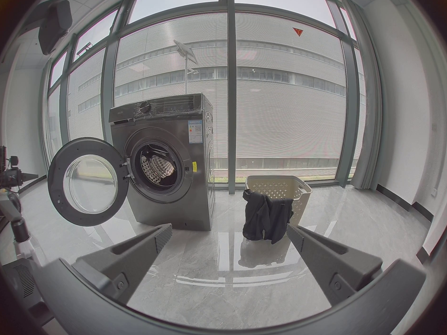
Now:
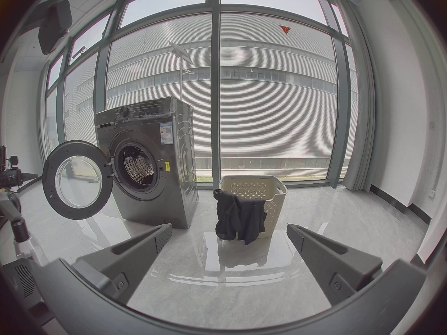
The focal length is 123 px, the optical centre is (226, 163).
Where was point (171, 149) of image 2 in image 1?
[200, 149]
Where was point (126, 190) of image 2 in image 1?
[143, 192]
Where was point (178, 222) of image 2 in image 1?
[199, 224]
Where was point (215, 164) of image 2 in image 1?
[231, 164]
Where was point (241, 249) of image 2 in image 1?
[267, 249]
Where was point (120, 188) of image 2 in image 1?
[136, 190]
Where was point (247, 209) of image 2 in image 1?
[276, 209]
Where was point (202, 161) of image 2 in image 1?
[217, 161]
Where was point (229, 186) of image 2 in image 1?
[252, 186]
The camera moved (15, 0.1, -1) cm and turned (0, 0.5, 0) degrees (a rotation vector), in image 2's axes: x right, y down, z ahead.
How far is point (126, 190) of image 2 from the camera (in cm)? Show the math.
Same point in image 1: (143, 192)
Lens distortion: too large to triangulate
Depth by eye ≈ 69.3 cm
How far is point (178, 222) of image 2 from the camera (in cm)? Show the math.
Same point in image 1: (199, 224)
Lens distortion: too large to triangulate
Depth by eye ≈ 75.7 cm
